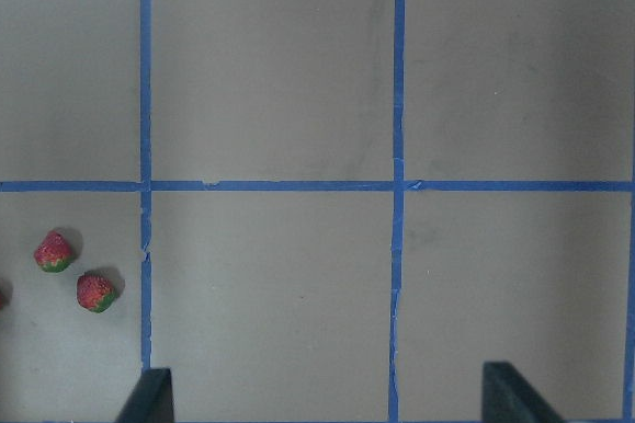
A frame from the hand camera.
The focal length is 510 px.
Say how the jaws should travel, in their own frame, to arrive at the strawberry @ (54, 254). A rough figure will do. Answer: 22 centimetres left; 3 centimetres down; 29 centimetres forward.
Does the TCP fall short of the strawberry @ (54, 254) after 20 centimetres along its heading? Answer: Yes.
